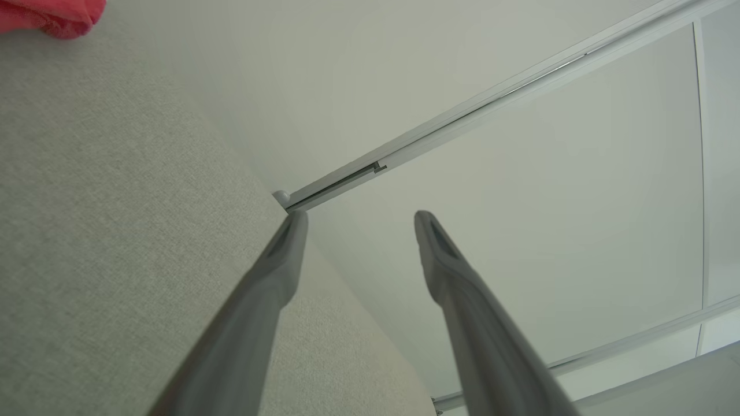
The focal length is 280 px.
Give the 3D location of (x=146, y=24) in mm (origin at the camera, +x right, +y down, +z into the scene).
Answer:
(-444, -352, 543)

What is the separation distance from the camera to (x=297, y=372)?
28.0 cm

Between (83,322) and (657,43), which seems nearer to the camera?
(83,322)

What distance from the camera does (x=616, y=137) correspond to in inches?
26.65

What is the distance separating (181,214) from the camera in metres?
0.244

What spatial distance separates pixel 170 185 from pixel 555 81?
2.435 feet

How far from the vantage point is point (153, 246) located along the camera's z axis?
207mm

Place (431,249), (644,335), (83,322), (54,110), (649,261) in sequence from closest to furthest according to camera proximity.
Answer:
(431,249) → (83,322) → (54,110) → (649,261) → (644,335)

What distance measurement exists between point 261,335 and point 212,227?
0.236 m

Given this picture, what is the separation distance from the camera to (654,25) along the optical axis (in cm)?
53.6

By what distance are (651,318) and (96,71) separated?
1630mm

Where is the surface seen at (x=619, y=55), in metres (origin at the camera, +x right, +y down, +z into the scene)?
(0.536, -0.308, 0.574)

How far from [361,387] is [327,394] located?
0.295ft

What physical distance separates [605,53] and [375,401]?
79.5cm

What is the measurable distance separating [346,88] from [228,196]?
39.9cm

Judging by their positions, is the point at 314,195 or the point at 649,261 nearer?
the point at 314,195

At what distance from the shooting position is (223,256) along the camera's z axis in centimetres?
26.4

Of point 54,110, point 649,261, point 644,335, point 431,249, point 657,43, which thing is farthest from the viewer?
point 644,335

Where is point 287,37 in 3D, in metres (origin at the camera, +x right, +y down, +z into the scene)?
(-0.164, -0.329, 0.566)

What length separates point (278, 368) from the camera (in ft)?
0.851

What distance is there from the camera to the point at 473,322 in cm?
6.5

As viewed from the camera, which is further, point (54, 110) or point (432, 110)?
point (432, 110)

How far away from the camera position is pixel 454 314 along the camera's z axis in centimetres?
7.1
